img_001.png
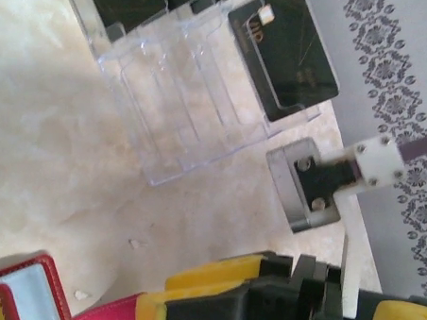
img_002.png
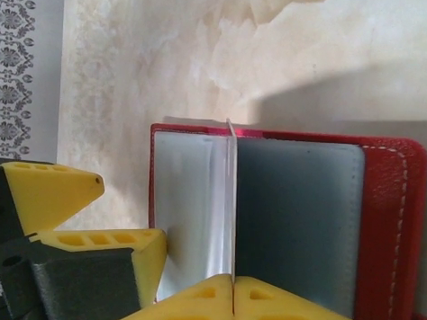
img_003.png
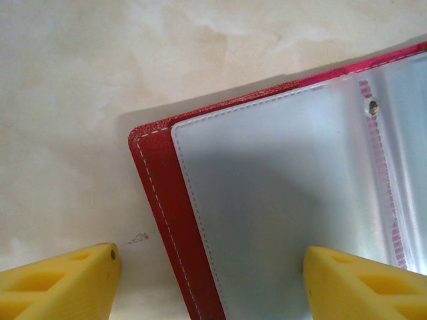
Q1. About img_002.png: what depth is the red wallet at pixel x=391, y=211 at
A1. roughly 3.2 inches

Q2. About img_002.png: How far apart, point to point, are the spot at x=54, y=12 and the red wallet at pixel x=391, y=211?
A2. roughly 26.0 inches

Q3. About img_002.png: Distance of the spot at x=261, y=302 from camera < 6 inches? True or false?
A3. true

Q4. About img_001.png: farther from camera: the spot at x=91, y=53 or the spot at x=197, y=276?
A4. the spot at x=91, y=53

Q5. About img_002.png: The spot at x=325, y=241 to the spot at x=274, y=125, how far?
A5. roughly 1.9 inches

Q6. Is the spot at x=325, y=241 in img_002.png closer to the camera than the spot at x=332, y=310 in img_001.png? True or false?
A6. true

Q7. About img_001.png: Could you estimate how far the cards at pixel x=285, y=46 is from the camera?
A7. roughly 10.9 inches

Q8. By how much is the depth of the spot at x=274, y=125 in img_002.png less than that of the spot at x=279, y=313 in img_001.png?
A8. 0.9 inches

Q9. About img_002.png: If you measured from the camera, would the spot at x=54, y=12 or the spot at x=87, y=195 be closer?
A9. the spot at x=87, y=195

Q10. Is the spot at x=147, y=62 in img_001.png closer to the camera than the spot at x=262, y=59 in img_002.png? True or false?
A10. false

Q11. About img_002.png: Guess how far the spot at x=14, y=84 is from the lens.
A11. roughly 23.2 inches

